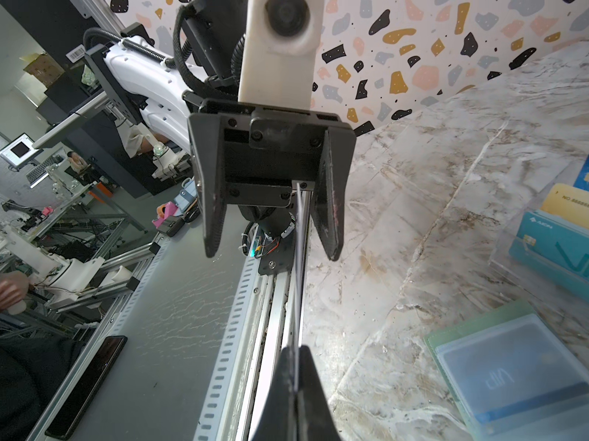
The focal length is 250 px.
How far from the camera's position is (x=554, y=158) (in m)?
0.331

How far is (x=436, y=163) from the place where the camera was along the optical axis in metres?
0.431

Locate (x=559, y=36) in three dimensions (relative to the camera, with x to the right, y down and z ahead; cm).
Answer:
(53.9, -35.2, 49.9)

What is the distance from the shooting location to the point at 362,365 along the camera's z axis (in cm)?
28.7

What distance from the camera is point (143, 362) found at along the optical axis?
0.468 m

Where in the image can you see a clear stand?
[513, 236]

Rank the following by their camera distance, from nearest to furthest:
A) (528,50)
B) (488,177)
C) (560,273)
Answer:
1. (560,273)
2. (488,177)
3. (528,50)

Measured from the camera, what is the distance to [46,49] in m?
0.614

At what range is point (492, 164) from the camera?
1.224ft

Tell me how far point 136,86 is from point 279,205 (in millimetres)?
304

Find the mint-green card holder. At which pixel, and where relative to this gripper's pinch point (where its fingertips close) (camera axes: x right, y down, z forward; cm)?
(483, 317), offset (19.5, 4.4, 16.0)

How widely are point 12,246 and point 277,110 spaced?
935mm

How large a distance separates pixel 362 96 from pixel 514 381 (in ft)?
1.944

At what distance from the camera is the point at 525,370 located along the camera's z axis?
0.703 ft

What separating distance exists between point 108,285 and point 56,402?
0.267m

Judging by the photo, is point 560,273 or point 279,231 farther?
point 279,231

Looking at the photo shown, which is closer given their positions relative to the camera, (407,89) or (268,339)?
(268,339)

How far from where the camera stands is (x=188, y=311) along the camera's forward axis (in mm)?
500

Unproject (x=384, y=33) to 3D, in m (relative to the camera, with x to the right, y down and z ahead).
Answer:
(0.198, -0.384, 0.539)
